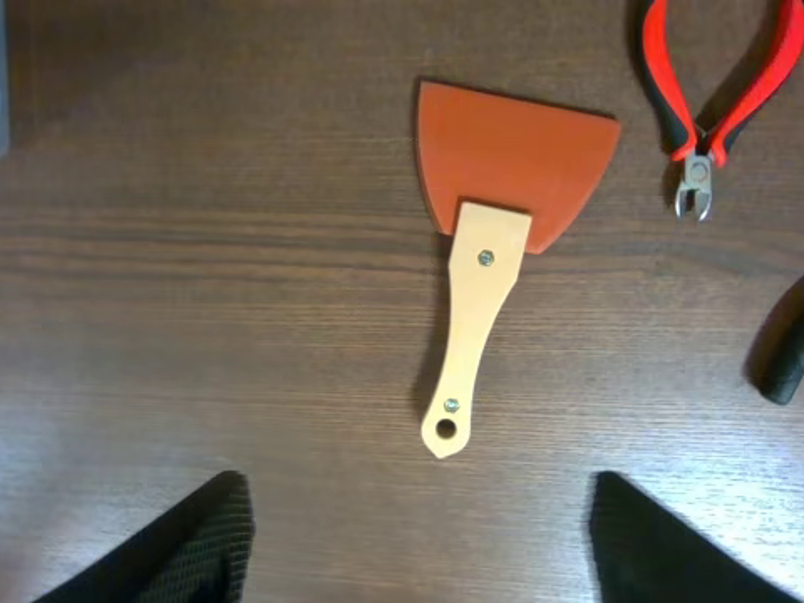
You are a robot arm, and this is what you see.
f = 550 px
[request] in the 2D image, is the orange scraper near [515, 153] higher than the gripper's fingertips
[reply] Yes.
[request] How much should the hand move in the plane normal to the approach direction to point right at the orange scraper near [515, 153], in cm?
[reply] Right by 4.9 centimetres / up by 2.6 centimetres.
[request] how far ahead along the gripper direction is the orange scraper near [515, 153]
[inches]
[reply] Around 7.8 inches.
